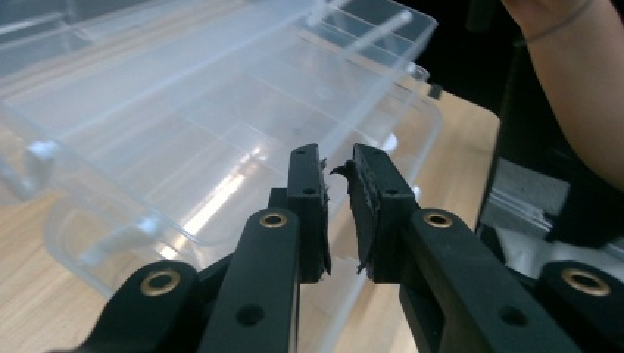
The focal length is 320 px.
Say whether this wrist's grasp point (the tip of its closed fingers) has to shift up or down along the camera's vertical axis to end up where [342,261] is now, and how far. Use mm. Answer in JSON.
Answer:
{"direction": "down", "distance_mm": 76}

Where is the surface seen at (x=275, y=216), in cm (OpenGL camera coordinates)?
(-0.9, -1.0, -7.6)

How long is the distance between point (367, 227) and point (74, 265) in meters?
0.29

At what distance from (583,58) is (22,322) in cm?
54.2

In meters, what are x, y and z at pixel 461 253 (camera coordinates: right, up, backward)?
(0.030, -0.015, -0.063)

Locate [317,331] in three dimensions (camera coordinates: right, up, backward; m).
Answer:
(0.004, -0.132, -0.271)

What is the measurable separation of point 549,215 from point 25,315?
5.268 feet

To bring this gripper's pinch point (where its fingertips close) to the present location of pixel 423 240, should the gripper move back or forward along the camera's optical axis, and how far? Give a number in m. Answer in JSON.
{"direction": "back", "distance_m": 0.046}

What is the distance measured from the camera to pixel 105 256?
11.13 inches

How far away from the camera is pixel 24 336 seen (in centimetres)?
23.7

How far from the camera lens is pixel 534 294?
0.06 m

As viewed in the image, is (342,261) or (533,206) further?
(533,206)

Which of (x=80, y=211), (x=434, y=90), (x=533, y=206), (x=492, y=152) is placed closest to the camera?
(x=80, y=211)

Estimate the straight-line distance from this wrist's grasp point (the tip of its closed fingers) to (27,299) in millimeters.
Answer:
289

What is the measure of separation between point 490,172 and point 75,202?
50.4cm

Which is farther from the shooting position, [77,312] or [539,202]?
[539,202]

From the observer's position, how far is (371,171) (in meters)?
0.10

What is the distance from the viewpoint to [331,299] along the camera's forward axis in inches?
11.47

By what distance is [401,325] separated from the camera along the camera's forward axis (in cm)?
28.6

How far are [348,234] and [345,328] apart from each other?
9.4 centimetres

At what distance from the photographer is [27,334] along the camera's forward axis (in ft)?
0.78

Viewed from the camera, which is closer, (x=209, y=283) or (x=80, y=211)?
(x=209, y=283)

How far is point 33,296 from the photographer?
255mm

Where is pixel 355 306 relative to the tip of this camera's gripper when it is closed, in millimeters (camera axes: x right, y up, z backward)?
(30, -111, -178)

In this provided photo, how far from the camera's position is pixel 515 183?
4.600 feet

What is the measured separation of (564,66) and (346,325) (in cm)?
33.5

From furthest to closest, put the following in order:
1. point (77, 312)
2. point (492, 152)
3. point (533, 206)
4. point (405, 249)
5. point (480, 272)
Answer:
point (533, 206)
point (492, 152)
point (77, 312)
point (405, 249)
point (480, 272)
